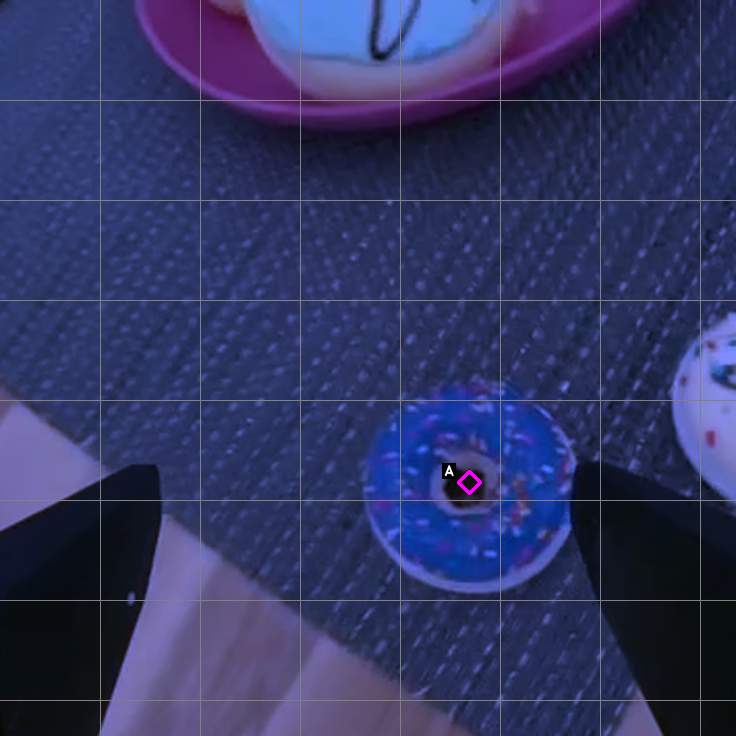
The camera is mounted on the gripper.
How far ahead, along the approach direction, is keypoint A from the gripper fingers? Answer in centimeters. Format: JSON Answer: {"value_cm": 4.6}
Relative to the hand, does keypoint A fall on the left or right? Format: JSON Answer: {"value": "right"}
